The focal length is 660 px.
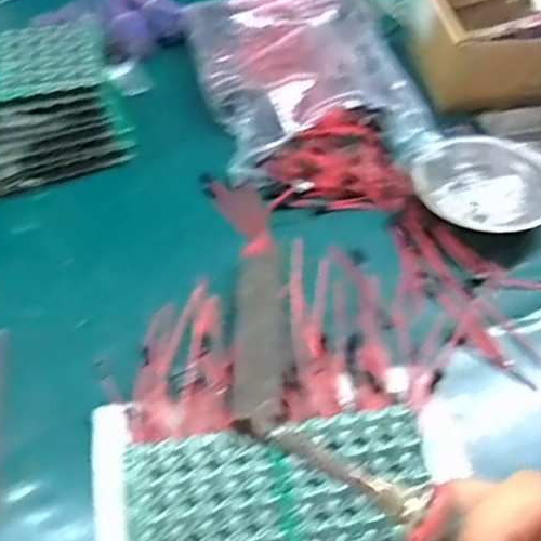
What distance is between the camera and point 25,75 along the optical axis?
1.982 feet

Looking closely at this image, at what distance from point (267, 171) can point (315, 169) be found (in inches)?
1.85

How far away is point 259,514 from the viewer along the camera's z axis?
1.347 ft

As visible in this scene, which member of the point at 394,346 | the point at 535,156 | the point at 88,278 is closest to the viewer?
the point at 394,346

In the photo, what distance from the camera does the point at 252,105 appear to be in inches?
26.65

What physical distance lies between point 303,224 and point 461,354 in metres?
0.18

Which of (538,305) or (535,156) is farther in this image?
(535,156)

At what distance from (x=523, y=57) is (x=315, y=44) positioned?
0.20 m

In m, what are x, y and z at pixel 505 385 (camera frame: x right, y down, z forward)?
(0.177, 0.087, 0.498)

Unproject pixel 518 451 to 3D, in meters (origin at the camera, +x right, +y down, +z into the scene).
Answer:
(0.174, 0.127, 0.463)

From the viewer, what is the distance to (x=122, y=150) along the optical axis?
67.2 cm

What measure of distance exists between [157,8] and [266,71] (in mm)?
196

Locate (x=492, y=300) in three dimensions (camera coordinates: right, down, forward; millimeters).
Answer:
(186, 25, 557)

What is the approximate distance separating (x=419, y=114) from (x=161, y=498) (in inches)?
17.38

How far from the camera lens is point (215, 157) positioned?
66.4 centimetres

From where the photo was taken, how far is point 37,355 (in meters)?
0.51

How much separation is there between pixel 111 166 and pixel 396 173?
0.29 meters

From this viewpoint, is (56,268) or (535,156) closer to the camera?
(56,268)

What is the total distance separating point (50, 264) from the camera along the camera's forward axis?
1.900ft

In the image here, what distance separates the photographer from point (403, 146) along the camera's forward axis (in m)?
0.64

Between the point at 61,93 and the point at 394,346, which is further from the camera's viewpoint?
the point at 61,93

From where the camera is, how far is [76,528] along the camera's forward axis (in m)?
0.43

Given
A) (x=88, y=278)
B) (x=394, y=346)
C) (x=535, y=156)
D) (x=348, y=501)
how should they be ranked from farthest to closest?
(x=535, y=156), (x=88, y=278), (x=394, y=346), (x=348, y=501)
